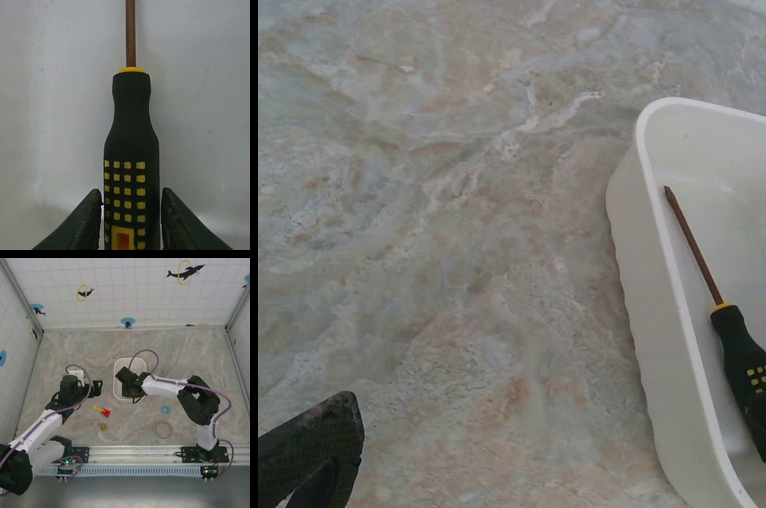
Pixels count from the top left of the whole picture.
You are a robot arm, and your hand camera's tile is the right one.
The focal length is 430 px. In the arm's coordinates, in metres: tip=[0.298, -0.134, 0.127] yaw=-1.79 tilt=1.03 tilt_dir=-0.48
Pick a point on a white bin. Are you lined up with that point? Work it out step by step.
White bin: at (635, 318)
Where the gripper would land if it went straight down: (463, 455)
Error right in the image ≈ 0.086 m
Error up in the image ≈ 0.073 m
Image right, in the arm's axes = (cos(yaw), sin(yaw)) = (cos(-1.79), sin(-1.79)) = (-0.217, -0.976)
Image up, in the arm's axes = (-sin(yaw), cos(yaw)) = (0.976, -0.217)
Move = error right * image right + error up * image up = 0.086 * (-0.217, -0.976) + 0.073 * (0.976, -0.217) = (0.053, -0.100) m
New position = tip + move = (0.298, -0.134) + (0.053, -0.100) = (0.351, -0.234) m
Distance to move = sqrt(0.053^2 + (-0.100)^2) = 0.113 m
Lined up (within 0.02 m)? 0.113 >= 0.02, so no
